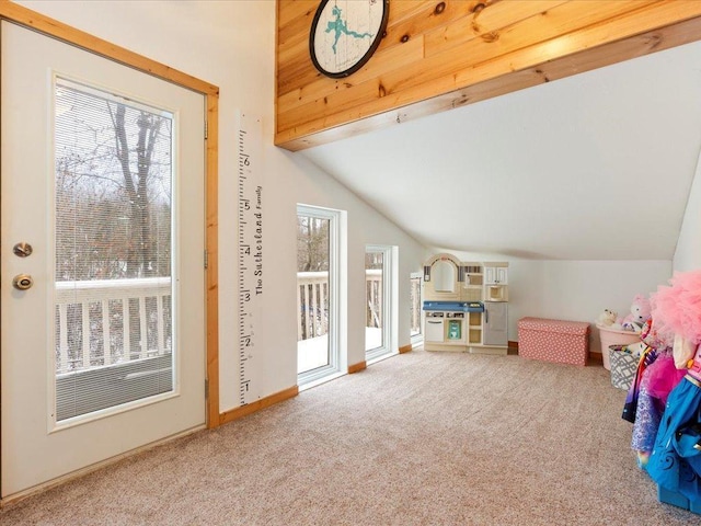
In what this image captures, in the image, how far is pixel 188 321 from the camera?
2125mm

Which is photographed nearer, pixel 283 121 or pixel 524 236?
pixel 283 121

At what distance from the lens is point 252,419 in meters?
2.34

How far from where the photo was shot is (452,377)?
10.3 feet

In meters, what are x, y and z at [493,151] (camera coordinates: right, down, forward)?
(0.85, -0.66, 2.25)

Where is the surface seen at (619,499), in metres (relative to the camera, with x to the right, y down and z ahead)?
(1.09, 0.96, 1.54)

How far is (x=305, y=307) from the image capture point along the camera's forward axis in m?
3.33

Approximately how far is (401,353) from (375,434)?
1.88m

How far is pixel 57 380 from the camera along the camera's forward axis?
168cm

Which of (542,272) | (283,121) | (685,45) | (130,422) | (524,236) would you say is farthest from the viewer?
(542,272)

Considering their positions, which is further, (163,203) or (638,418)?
(163,203)

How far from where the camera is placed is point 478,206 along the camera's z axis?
299 centimetres

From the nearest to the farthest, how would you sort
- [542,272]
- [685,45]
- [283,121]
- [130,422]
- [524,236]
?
[685,45] → [130,422] → [283,121] → [524,236] → [542,272]

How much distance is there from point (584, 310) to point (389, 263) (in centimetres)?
198

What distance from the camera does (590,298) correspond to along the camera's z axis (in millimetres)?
3711

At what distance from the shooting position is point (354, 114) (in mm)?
2064

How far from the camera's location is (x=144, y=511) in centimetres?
150

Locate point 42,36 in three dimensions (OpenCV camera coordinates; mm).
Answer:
(-1319, -968, 1619)

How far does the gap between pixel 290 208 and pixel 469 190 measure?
4.29ft

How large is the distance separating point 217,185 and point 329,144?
82cm

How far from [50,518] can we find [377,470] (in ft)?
4.29

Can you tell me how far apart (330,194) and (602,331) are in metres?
2.71

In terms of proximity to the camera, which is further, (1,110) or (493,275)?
(493,275)
